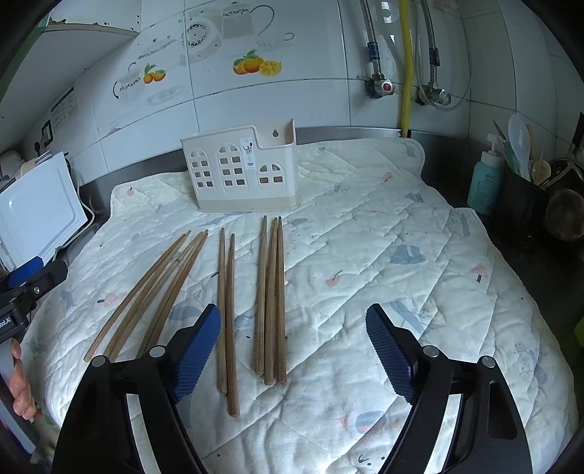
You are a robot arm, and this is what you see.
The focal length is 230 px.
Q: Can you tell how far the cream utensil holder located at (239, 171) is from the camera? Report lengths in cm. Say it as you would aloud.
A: thirty-three centimetres
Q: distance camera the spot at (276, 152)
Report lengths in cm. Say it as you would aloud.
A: thirty-one centimetres
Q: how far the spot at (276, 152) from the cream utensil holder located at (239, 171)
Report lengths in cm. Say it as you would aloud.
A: seven centimetres
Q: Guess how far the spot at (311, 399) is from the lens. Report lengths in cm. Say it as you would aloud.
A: thirteen centimetres
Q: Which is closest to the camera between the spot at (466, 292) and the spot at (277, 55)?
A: the spot at (466, 292)
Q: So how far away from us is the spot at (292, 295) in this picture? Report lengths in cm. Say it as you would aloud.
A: twenty-one centimetres
